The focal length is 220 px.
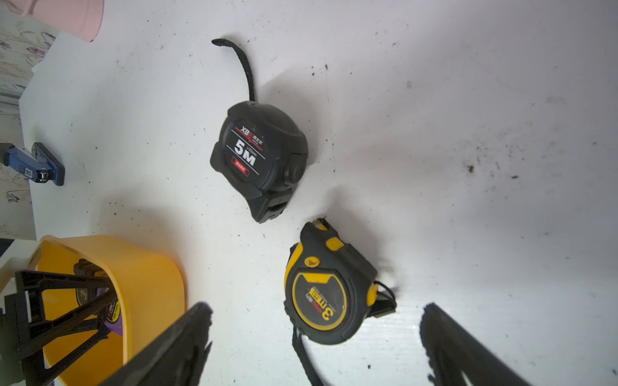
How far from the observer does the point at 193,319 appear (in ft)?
0.275

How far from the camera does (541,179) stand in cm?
11.6

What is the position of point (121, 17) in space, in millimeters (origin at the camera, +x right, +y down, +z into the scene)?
(-265, -228, 302)

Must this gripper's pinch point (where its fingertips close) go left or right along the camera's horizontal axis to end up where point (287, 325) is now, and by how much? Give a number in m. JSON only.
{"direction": "left", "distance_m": 0.021}

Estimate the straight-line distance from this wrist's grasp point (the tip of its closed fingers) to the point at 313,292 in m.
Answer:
0.048

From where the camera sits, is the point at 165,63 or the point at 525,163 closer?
the point at 525,163

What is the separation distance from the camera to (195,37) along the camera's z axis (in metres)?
0.234

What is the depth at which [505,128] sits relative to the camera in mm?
122

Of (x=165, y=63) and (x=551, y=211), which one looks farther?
(x=165, y=63)

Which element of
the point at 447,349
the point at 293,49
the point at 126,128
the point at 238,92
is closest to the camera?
the point at 447,349

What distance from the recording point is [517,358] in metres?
0.123

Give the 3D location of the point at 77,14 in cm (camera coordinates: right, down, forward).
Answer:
(-33.9, -24.0, 31.4)

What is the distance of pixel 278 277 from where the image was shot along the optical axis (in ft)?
0.638

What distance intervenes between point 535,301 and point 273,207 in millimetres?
166

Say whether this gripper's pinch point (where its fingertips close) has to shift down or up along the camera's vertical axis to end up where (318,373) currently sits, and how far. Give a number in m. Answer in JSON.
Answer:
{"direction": "down", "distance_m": 0.091}

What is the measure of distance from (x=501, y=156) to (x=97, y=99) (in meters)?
0.512

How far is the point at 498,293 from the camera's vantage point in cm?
12.6

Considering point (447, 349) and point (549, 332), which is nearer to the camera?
point (447, 349)

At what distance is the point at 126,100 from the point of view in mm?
302

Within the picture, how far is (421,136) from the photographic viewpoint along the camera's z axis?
0.140 metres

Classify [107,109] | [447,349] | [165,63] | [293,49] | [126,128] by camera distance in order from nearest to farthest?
[447,349] < [293,49] < [165,63] < [126,128] < [107,109]

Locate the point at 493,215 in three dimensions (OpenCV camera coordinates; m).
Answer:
(0.106, 0.013, 0.125)

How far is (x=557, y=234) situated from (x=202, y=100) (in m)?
0.295

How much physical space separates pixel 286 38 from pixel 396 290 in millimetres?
204

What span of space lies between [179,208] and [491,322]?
29.4cm

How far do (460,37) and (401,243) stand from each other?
123mm

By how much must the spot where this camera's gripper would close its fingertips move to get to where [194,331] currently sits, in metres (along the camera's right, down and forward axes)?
(-0.046, 0.000, -0.011)
